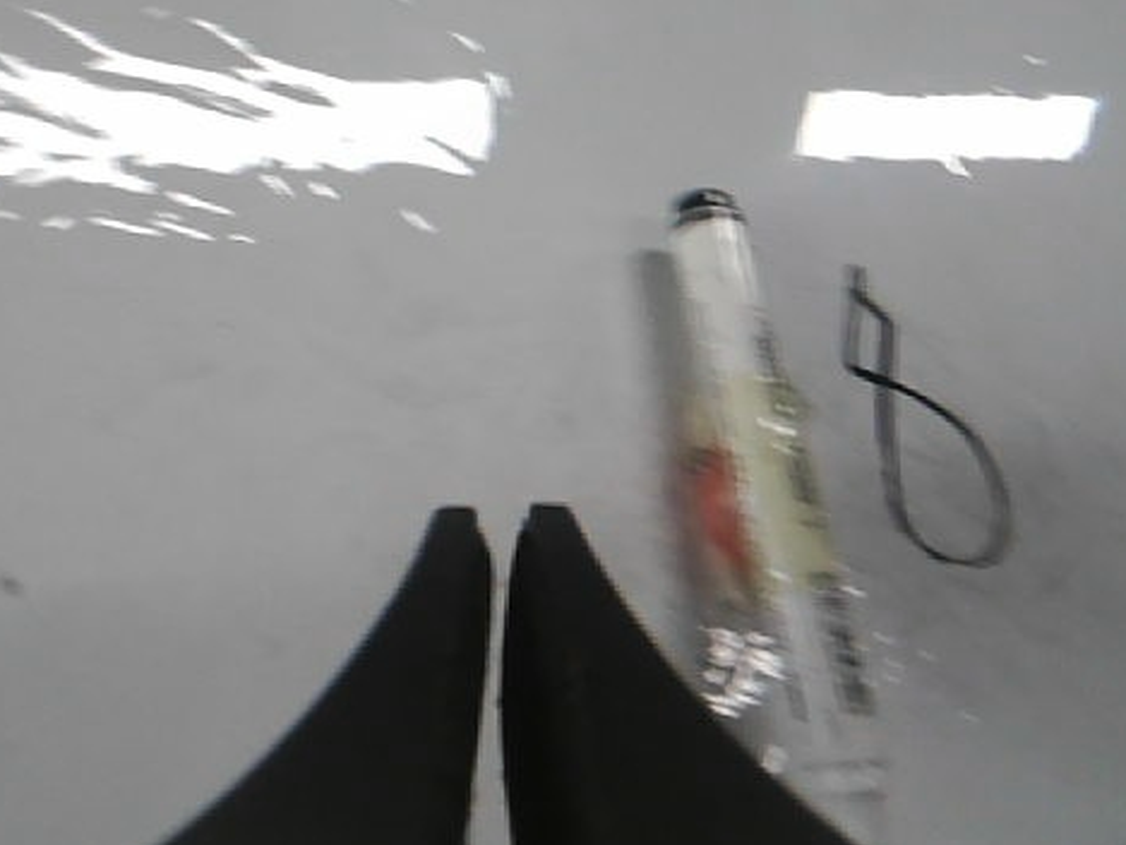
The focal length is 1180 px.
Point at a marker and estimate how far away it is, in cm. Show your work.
Position in the image: (783, 680)
Opposite edges: (695, 539), (824, 508)
Span in pixels = sqrt((824 - 695)**2 + (539 - 508)**2) = 133 px
Physical span ~ 2.7 cm
Distance = focal length * physical span / span in pixels = 1180 * 2.7 / 133 = 24.0 cm
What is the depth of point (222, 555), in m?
0.197
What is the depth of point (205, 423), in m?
0.204
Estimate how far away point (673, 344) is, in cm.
26.3
